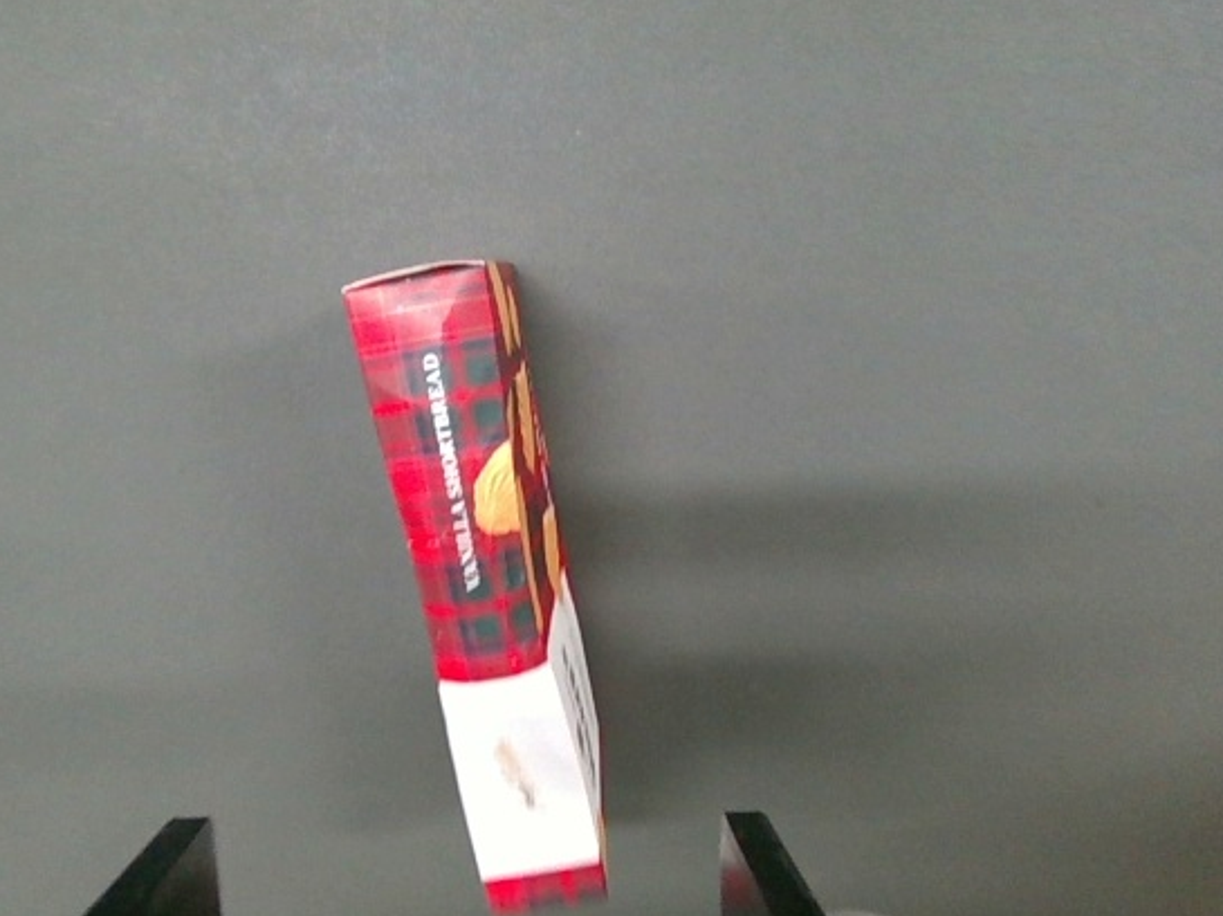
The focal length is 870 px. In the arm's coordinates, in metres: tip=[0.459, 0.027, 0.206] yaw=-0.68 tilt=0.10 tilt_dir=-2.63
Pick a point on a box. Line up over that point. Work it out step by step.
Box: at (434, 326)
Going straight down, the gripper lands at: (497, 628)
Gap right in the picture ≈ -0.015 m
Gap up in the picture ≈ 0.088 m
Picture right, in the arm's axes = (cos(yaw), sin(yaw)) = (cos(-0.68), sin(-0.68)) = (0.778, -0.629)
Picture up, in the arm's axes = (-sin(yaw), cos(yaw)) = (0.629, 0.778)
Move = gap right × picture right + gap up × picture up = -0.015 × (0.778, -0.629) + 0.088 × (0.629, 0.778) = (0.044, 0.078) m
Goal = tip + move = (0.459, 0.027) + (0.044, 0.078) = (0.503, 0.105) m
Length of the move = √(0.044² + 0.078²) = 0.090 m
Lined up to begin with (within 0.02 m)? 0.090 ≥ 0.02, so no
